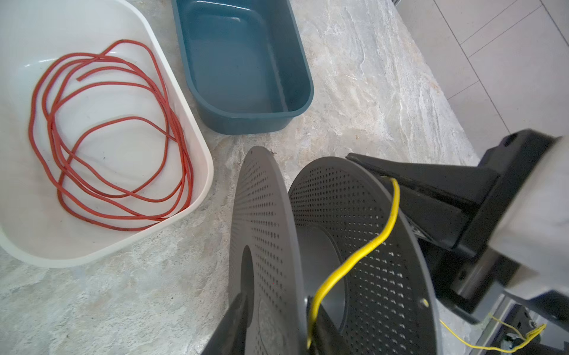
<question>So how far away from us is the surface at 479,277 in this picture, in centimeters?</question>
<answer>about 10.9 centimeters</answer>
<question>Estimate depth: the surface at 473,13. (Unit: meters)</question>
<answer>about 0.467 meters</answer>
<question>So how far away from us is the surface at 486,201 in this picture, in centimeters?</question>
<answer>about 10.6 centimeters</answer>
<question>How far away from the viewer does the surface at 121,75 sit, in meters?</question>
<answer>about 0.252 meters</answer>
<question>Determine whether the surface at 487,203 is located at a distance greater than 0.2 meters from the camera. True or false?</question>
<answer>false</answer>
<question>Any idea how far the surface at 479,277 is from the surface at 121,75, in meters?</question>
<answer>about 0.384 meters</answer>
